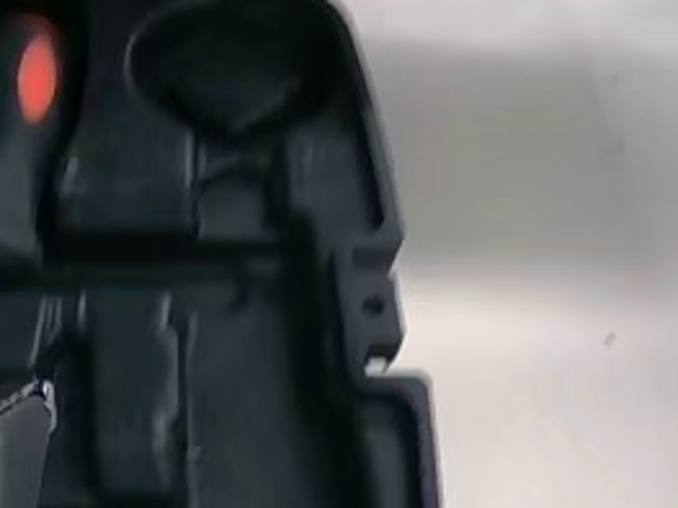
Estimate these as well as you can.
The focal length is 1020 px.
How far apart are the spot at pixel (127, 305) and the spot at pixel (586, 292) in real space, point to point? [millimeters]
122 millimeters
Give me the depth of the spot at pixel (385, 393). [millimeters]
222 millimeters
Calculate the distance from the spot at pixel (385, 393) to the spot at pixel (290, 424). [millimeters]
23 millimeters
